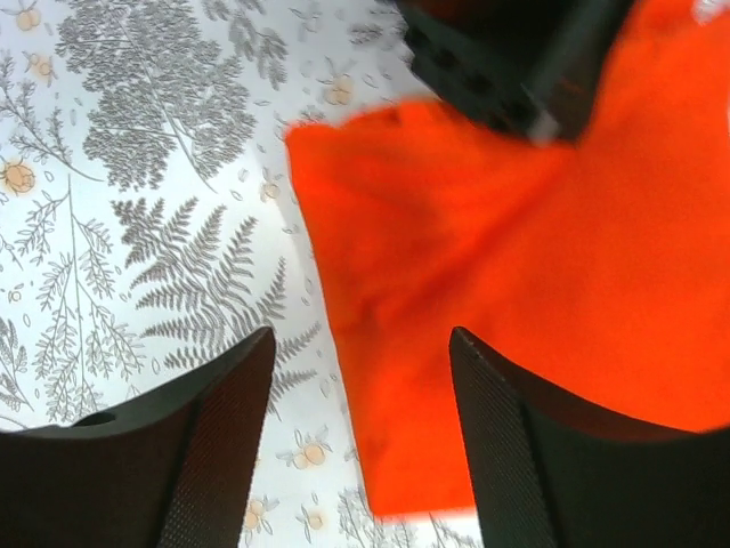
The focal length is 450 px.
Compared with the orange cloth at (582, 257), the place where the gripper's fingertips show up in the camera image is lower.
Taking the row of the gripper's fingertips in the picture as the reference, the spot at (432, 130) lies above it.
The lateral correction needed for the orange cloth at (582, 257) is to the right.
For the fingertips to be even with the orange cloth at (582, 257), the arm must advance 7.1 cm.
